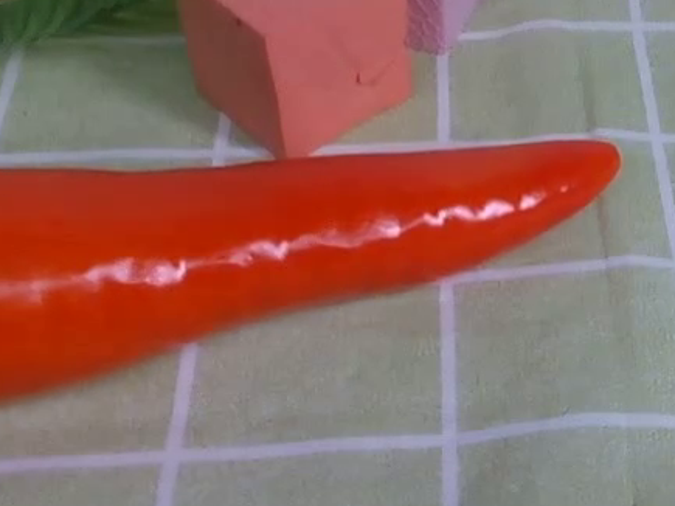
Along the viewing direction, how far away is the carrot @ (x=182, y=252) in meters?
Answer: 0.258 m
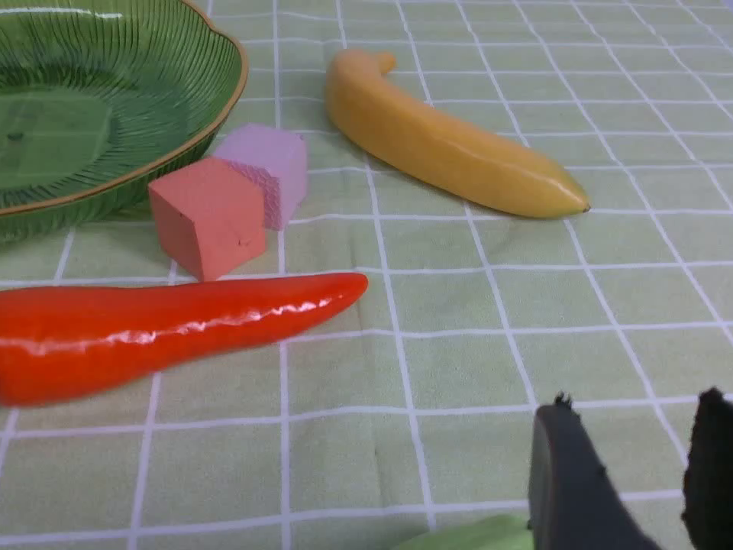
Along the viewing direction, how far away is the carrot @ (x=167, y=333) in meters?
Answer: 0.250 m
